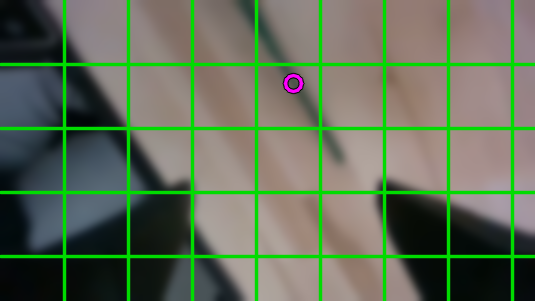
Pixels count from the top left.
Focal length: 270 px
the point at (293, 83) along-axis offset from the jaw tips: 3 inches
